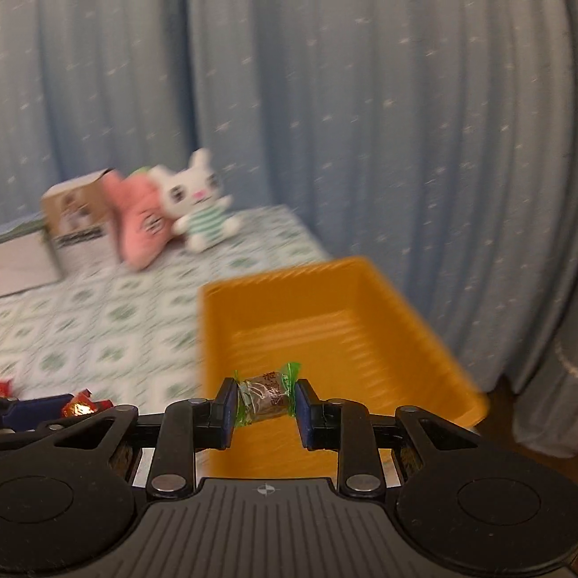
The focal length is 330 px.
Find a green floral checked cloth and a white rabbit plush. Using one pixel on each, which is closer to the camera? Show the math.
Green floral checked cloth: pixel (114, 332), depth ~ 44.8 cm
White rabbit plush: pixel (190, 199), depth ~ 57.5 cm
Compare the depths: 44.8 < 57.5
Answer: green floral checked cloth
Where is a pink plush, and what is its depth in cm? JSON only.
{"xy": [144, 227], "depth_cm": 60.0}
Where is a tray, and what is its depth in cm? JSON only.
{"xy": [361, 346], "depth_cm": 38.1}
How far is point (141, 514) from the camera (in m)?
0.049
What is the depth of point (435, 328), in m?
1.100
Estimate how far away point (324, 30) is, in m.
0.577
